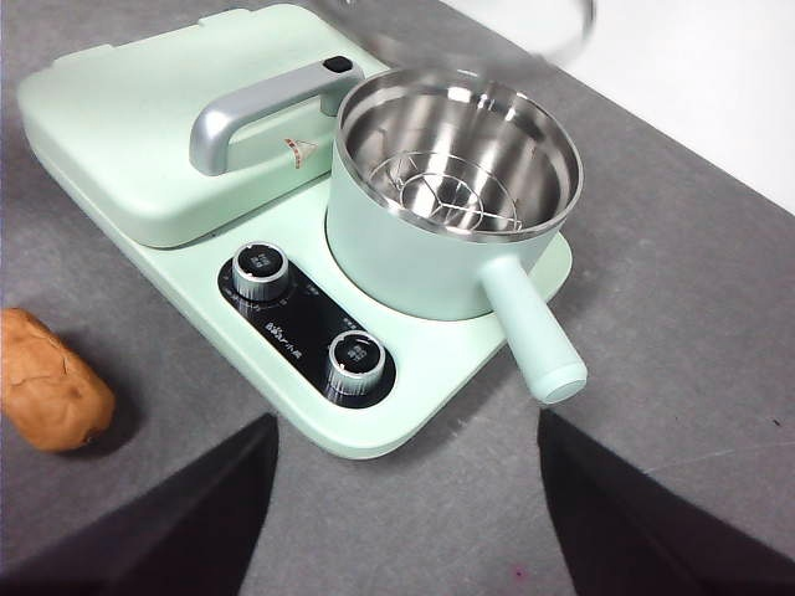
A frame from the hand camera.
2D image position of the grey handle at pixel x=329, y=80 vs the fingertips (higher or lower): higher
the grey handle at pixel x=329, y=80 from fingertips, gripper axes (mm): 53 to the left; 71 up; 302 forward
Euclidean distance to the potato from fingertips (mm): 262
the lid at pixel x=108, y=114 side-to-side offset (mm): 197 to the left
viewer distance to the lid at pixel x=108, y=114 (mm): 371
